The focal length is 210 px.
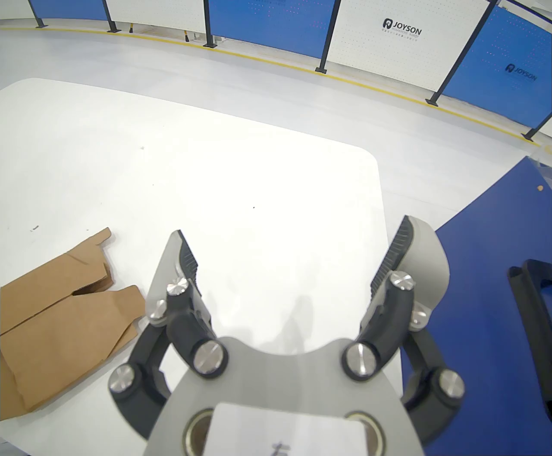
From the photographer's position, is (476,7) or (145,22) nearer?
(476,7)

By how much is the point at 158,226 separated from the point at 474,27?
3.239 meters

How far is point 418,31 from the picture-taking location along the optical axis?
6.625ft

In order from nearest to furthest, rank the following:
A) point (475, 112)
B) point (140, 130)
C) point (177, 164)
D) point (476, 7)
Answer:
point (177, 164), point (140, 130), point (476, 7), point (475, 112)

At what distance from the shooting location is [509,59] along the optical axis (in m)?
1.998

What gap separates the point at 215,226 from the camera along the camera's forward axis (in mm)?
313

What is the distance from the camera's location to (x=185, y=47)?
2613 millimetres

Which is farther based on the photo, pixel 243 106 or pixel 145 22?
pixel 145 22

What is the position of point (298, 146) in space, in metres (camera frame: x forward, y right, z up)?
(0.473, 0.029, 0.169)

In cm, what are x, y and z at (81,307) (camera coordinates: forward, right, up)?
(21.7, -24.0, -10.2)

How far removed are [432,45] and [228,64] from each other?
7.497ft

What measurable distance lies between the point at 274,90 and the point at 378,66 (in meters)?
1.278

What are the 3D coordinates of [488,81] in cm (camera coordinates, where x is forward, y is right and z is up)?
(221.5, 228.5, 157.7)

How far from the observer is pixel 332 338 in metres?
0.250

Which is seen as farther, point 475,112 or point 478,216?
point 475,112

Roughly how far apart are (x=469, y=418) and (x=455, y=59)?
10.536 feet

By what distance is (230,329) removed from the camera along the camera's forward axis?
236 millimetres

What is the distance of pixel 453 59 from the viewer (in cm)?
214.2

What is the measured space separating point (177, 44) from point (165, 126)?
11.092 feet

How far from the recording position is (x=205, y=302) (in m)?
0.248

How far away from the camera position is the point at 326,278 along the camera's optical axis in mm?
296

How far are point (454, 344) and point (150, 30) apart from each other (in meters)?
4.541

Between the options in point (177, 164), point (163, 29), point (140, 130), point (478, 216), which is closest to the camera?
point (478, 216)
